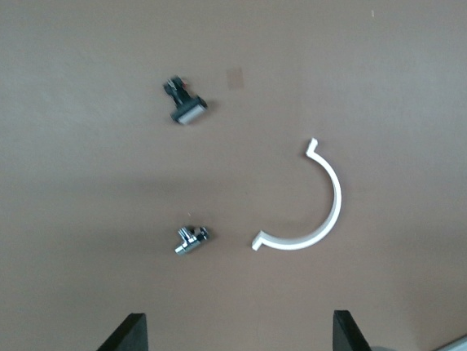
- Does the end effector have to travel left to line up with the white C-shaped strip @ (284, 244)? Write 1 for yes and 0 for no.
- 0
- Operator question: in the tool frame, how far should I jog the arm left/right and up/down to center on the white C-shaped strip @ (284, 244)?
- 4.6 centimetres to the right / 4.1 centimetres down
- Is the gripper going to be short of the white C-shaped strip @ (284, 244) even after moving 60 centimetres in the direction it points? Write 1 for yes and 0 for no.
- 0
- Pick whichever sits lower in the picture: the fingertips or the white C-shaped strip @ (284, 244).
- the fingertips
